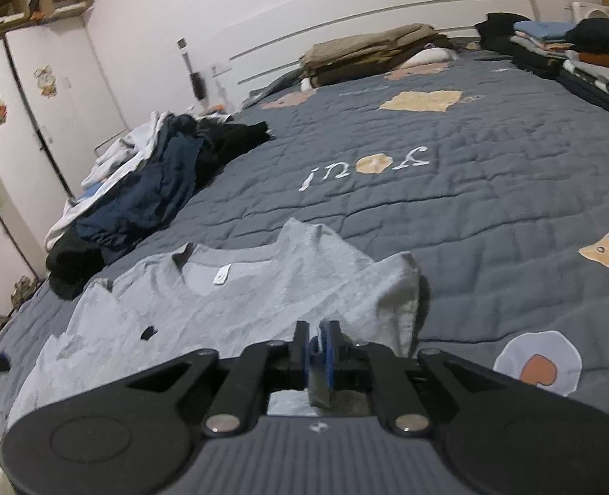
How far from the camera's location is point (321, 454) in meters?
0.05

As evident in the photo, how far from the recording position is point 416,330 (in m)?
0.22

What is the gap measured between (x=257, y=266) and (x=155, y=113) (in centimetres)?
55.3

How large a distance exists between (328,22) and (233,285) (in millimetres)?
1600

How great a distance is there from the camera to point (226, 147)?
74.2cm

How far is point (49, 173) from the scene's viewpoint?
1.56m

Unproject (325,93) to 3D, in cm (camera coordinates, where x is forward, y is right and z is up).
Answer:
(113.1, 7.7, 58.7)

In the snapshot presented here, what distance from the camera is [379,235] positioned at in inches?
13.06

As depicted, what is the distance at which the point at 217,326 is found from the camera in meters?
0.27

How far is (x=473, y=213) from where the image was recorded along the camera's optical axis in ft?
1.00

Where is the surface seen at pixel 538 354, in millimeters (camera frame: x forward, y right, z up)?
(160, 151, -69)

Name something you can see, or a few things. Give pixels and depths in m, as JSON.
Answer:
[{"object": "grey T-shirt", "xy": [252, 303], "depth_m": 0.283}, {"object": "dark grey quilt", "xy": [473, 203], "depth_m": 0.315}, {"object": "headboard", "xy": [364, 17], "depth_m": 1.301}, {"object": "white neck label", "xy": [221, 274], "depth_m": 0.357}]

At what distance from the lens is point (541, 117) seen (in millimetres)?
436

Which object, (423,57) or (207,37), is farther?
(207,37)

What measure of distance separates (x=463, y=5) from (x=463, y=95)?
1005 mm

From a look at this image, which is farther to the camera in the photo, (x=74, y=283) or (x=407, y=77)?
(x=407, y=77)

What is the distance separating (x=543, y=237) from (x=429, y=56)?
1223 millimetres

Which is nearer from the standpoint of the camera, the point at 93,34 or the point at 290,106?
the point at 290,106
